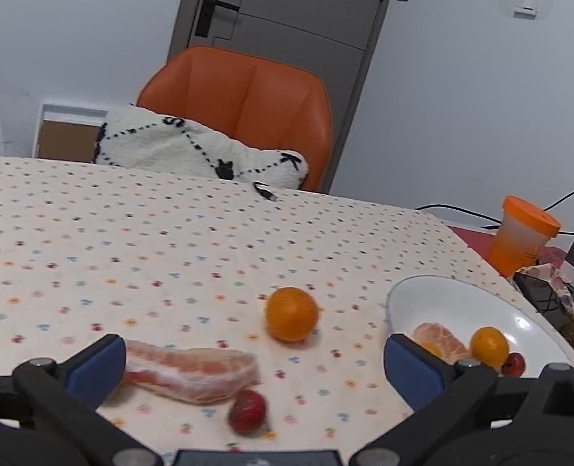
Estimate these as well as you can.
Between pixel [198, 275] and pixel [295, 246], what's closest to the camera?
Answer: pixel [198, 275]
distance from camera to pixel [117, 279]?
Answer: 30.9 cm
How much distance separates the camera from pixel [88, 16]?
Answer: 132.9 cm
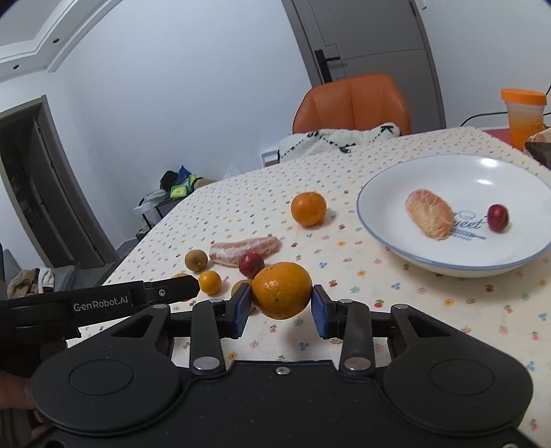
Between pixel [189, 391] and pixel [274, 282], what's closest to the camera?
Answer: pixel [189, 391]
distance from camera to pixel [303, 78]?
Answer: 149.7 cm
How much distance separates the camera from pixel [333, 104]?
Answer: 92.2 cm
